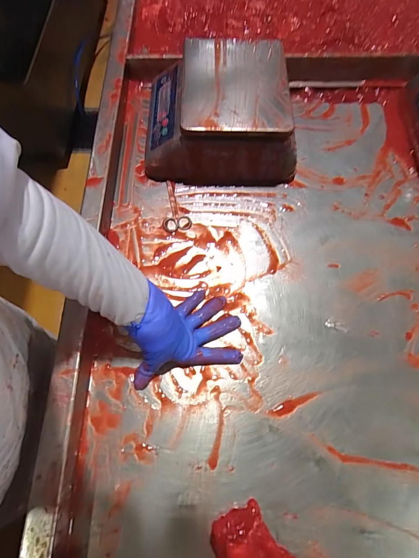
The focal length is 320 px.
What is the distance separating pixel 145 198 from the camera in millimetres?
602

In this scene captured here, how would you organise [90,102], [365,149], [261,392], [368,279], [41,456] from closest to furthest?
[41,456], [261,392], [368,279], [365,149], [90,102]

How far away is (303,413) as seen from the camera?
48.7cm

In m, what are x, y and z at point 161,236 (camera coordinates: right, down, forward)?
(-0.086, -0.077, 0.573)

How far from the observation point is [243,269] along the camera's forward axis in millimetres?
560

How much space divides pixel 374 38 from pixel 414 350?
69.1 cm

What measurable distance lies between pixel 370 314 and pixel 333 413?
16.8 cm

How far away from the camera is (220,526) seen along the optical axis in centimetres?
43.0

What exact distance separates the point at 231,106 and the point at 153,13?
46.8 cm

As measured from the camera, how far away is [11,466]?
0.432 metres

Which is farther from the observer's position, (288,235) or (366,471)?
(288,235)

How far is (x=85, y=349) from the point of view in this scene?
502 millimetres

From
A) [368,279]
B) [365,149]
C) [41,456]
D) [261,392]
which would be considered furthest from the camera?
[365,149]

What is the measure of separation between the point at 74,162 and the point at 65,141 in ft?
0.835

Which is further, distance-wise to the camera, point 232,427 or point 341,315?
point 341,315

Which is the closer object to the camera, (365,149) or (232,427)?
(232,427)

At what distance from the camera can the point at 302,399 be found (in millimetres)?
494

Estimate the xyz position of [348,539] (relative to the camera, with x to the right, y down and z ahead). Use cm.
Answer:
(17.8, 33.0, 44.5)

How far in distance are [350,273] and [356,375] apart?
16.4cm

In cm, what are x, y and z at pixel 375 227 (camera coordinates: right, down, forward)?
(30.6, -9.6, 59.3)

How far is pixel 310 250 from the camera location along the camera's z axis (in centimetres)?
56.8

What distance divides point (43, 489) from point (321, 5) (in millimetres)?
1060

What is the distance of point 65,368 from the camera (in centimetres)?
46.3
